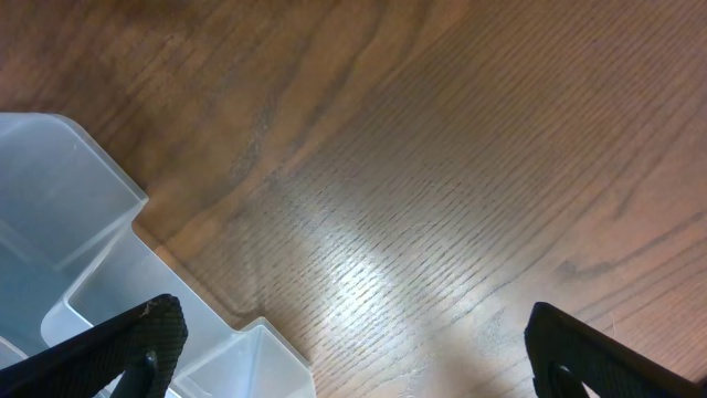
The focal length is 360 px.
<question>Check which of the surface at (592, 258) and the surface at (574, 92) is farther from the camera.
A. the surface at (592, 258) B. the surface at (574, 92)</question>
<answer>A. the surface at (592, 258)</answer>
